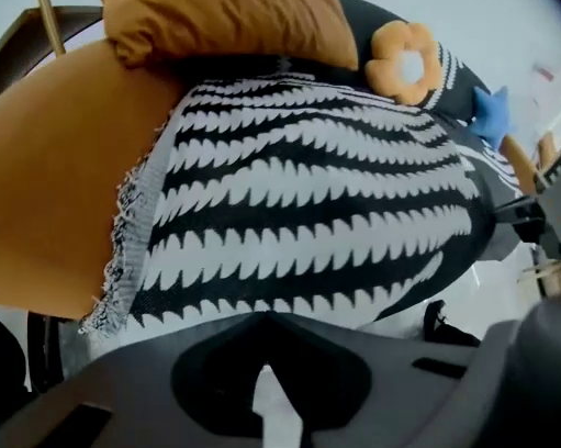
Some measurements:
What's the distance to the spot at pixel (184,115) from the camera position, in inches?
7.9 in
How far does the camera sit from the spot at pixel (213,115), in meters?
0.203 m
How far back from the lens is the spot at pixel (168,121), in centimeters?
19.0 cm
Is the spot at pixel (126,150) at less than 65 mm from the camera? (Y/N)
N
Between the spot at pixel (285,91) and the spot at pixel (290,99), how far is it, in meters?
0.029 m
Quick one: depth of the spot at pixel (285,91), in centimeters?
23.8 cm
